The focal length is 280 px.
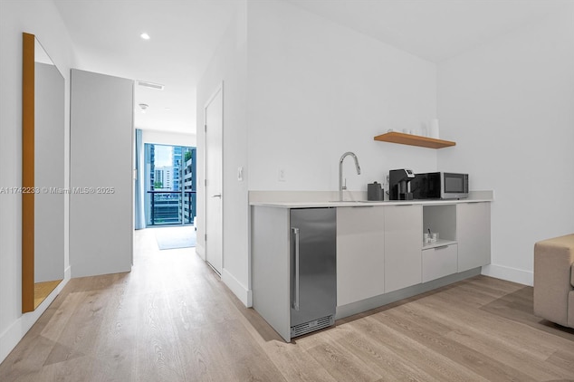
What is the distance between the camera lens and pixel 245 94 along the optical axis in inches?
86.1

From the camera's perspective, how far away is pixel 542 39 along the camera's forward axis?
2.64m

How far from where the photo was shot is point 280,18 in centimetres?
230

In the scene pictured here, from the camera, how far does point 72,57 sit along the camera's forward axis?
10.1ft

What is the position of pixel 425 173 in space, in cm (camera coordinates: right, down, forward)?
(156, -20, 308)

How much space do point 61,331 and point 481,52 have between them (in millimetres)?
4602

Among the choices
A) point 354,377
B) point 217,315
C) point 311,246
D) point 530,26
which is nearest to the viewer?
point 354,377

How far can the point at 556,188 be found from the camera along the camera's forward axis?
255 cm

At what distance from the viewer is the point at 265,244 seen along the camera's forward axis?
6.38ft

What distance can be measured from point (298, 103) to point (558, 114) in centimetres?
242

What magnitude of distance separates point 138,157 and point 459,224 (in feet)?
22.8

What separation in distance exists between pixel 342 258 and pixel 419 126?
2.25 m

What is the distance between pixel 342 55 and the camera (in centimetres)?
266

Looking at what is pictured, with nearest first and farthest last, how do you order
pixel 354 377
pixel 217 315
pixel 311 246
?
pixel 354 377 → pixel 311 246 → pixel 217 315

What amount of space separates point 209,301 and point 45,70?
2209 mm

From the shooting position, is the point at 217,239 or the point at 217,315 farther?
the point at 217,239

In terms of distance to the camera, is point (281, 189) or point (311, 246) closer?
point (311, 246)

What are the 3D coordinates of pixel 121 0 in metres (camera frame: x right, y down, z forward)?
(-1.43, -1.64, 2.38)

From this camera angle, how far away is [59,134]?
8.15 ft

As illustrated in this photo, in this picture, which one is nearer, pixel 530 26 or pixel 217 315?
pixel 217 315

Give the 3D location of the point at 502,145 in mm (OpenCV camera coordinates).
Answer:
(2293, -485, 2912)

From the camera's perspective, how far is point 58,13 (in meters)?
2.54

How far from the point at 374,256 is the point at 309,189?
2.54 ft
